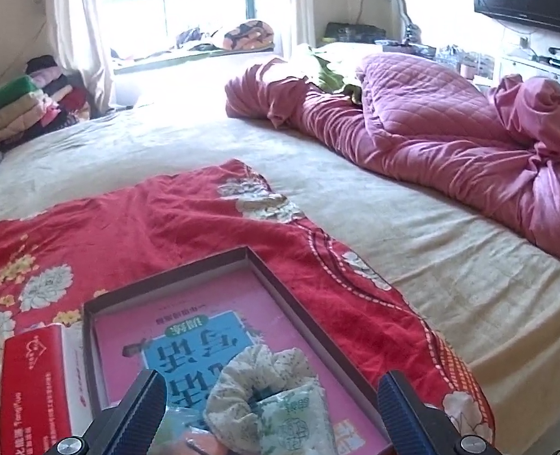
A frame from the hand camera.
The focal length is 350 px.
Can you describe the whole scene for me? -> A shallow open box holding a pink book, a pale scrunchie and a small packet sits on a red floral cloth, with a red and white box beside it and two dark gripper fingers at the bottom edge. The cloth lies on a wide surface like a bed covered in a beige sheet, with rumpled pink bedding to the right. Behind it are a bright window with light curtains, a pile of folded fabrics on the left and part of a dark screen at the top right.
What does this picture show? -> It shows a gripper over an open box of small items on a red floral cloth, in a bright bedroom with pink bedding.
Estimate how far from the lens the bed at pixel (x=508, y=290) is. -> 400 millimeters
